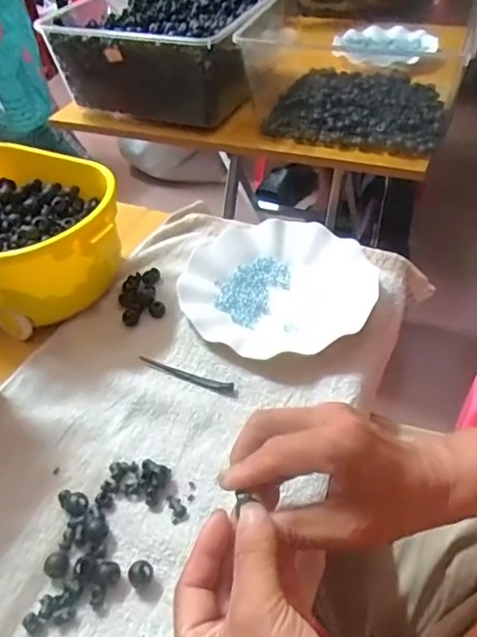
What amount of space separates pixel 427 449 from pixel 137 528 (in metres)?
0.201

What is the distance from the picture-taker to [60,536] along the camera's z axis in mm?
391

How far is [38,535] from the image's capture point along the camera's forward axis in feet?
1.304

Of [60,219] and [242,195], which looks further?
[242,195]

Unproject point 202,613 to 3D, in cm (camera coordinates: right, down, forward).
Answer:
(-1.9, 15.4, 30.5)

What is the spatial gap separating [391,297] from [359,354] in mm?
64

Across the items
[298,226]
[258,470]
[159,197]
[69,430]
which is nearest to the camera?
[258,470]

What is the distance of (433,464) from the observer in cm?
34.9

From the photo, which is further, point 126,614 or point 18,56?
point 18,56

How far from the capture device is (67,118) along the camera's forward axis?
2.933ft

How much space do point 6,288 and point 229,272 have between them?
21.0 centimetres

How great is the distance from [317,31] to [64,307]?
83.5 centimetres

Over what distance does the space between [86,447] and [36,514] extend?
2.24 inches

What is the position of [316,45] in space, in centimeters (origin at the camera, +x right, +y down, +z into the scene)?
(14.3, -50.3, 100.7)

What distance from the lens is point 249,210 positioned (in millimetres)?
1405

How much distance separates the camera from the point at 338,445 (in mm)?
310

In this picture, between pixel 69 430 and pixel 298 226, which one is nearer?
pixel 69 430

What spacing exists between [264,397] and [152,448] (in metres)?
0.096

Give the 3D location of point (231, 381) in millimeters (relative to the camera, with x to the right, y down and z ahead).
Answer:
(-6, 53, 473)

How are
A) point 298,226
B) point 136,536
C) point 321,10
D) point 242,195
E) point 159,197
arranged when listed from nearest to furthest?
point 136,536 < point 298,226 < point 321,10 < point 242,195 < point 159,197

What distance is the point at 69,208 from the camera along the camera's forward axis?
553 millimetres

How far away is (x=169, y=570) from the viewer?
0.371m

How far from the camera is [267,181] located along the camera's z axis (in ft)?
5.064
